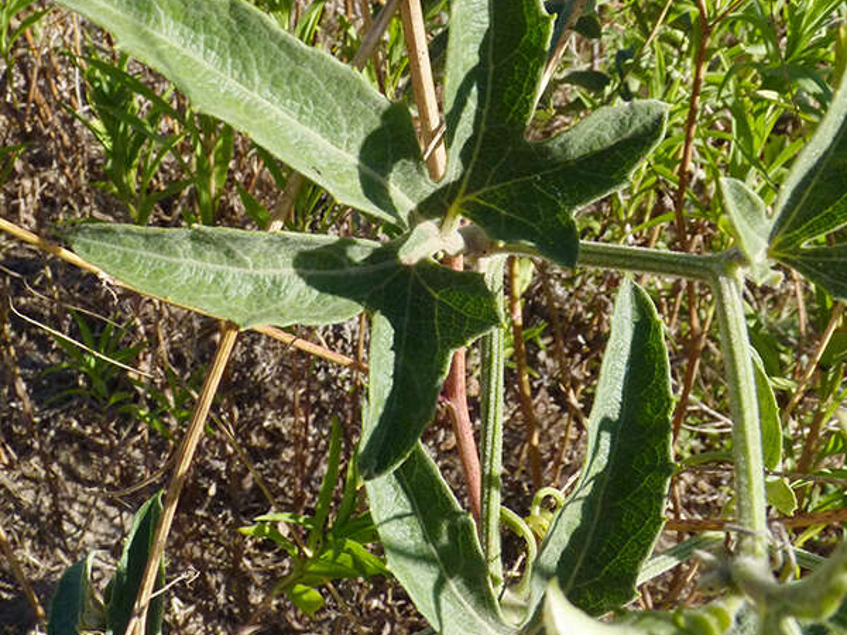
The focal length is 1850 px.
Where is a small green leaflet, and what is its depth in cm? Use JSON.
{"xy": [315, 299], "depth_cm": 30.8}
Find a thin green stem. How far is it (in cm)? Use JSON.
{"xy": [491, 424], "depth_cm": 36.2}
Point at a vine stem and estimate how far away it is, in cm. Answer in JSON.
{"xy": [741, 415], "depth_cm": 29.7}
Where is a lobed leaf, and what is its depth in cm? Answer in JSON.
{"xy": [261, 83], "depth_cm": 30.1}
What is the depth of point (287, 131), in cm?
30.3
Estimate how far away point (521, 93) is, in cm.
31.8
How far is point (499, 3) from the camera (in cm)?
31.4
